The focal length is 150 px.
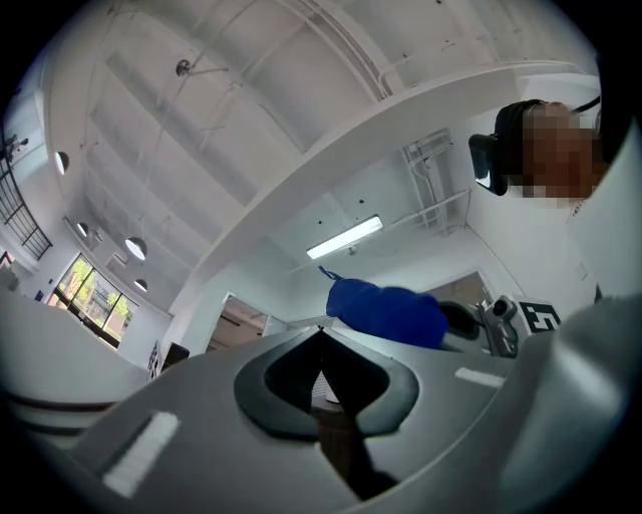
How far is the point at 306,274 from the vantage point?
12.105 feet

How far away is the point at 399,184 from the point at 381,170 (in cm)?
37.7

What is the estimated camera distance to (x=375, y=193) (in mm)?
2238

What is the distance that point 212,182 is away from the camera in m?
2.078

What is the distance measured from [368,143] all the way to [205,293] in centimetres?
279.5

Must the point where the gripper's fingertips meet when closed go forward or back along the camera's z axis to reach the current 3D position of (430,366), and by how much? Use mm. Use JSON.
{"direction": "back", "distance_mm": 67}

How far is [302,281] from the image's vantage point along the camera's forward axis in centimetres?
360.7

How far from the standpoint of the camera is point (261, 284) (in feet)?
9.894

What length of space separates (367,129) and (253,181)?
7.180 ft

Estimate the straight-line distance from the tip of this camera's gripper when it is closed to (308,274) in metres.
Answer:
3.559

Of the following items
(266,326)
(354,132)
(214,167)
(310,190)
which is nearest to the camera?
(354,132)

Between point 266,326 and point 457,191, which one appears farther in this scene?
point 266,326

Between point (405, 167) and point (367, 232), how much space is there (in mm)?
1162

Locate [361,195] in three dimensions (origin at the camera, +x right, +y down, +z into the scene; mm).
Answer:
(639, -977, 2292)

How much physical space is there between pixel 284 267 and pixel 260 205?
2.855 m

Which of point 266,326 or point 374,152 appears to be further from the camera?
point 266,326

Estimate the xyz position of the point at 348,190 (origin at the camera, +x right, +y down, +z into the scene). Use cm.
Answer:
(42.1, -103.8, 225.4)

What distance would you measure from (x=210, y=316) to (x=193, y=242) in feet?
6.849

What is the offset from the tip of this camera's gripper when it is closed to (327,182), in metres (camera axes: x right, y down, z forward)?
(0.024, -0.467, 0.688)

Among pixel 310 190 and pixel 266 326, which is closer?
pixel 310 190

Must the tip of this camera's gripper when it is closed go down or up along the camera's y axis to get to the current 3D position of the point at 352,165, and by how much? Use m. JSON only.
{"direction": "up", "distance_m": 0.532}

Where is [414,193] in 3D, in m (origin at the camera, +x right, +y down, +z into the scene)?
(1.508, -1.020, 2.132)

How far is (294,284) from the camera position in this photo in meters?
3.693

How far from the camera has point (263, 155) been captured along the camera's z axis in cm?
189.5

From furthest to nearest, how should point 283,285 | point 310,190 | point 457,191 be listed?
point 283,285
point 457,191
point 310,190

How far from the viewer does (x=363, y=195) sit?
2.290 meters

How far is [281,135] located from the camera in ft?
5.450
